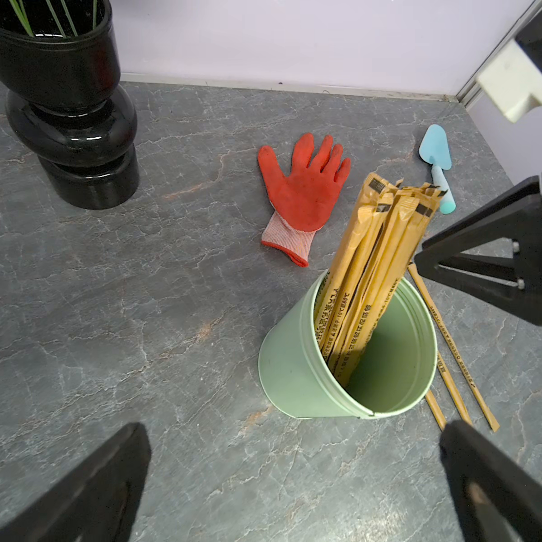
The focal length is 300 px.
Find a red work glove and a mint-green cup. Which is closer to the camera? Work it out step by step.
Red work glove: pixel (301, 194), depth ≈ 43.9 cm
Mint-green cup: pixel (401, 334), depth ≈ 23.5 cm
Comparison: 23.5 < 43.9
Closer to the camera: mint-green cup
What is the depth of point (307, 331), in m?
0.201
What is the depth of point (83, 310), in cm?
30.4
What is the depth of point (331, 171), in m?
0.471
